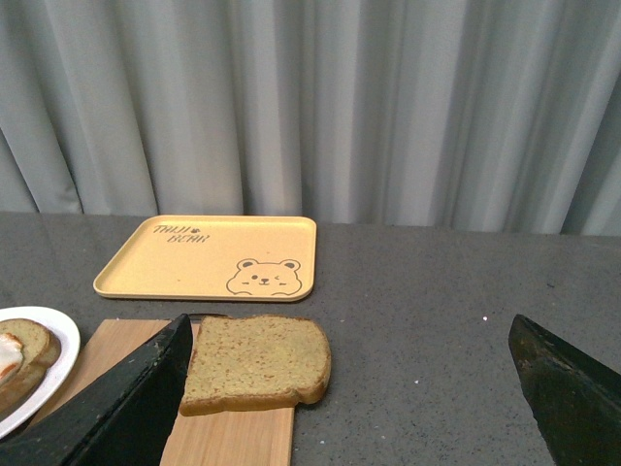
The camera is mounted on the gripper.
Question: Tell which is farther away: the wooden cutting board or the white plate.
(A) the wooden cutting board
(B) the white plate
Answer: B

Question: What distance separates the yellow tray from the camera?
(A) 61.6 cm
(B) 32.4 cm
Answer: A

